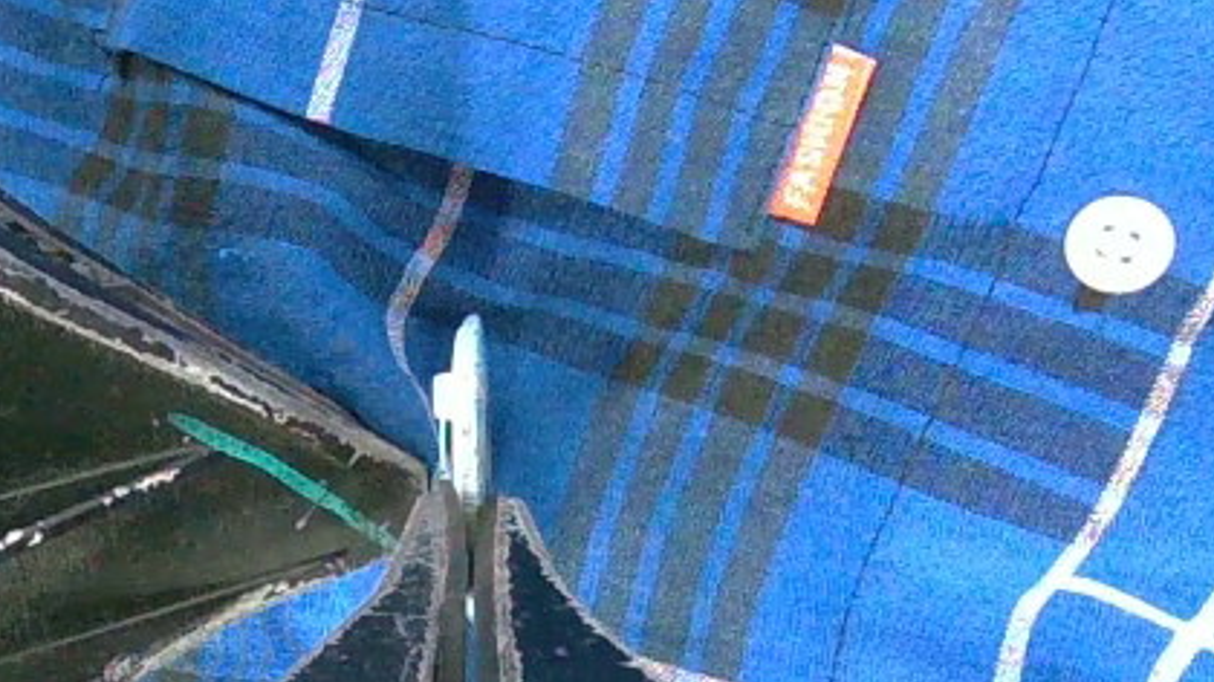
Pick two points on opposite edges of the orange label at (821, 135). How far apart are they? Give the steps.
True size ≈ 2.5 cm
Opposite edges: (789, 221), (854, 51)
Size in the image = √((854 - 789)² + (221 - 51)²) = 182 px
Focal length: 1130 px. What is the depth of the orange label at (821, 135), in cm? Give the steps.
Distance = focal length · true size / size in the image = 1130 · 2.5 / 182 = 15.5 cm
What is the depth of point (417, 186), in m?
0.17
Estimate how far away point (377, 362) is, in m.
0.17
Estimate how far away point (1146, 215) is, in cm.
14.9
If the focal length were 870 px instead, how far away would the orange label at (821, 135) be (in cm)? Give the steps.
Distance = focal length · true size / size in the image = 870 · 2.5 / 182 = 12.0 cm
